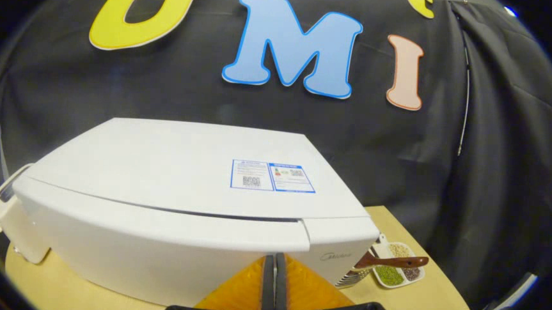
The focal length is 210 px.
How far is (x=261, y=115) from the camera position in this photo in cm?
51.5

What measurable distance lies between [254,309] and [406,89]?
75.8cm

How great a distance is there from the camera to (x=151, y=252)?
0.409 feet

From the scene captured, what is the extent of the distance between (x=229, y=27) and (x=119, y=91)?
32.8cm

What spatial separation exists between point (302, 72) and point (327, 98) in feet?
0.35

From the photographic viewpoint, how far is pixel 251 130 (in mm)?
372

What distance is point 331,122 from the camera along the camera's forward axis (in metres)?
0.56

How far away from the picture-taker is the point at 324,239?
0.480 ft

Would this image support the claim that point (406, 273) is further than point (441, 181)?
No

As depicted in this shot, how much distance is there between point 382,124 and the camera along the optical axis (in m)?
0.59

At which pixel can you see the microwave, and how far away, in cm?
(171,211), 14.5 cm

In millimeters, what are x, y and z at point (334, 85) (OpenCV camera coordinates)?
(163, -222, 524)

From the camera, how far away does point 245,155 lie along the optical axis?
26.3cm

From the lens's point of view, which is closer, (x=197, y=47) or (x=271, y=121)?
(x=197, y=47)

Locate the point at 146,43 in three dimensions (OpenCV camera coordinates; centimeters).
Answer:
(-30.0, -30.4, 33.9)

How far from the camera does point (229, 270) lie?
14.2cm

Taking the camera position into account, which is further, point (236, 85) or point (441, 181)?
point (441, 181)

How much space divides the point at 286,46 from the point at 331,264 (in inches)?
20.51
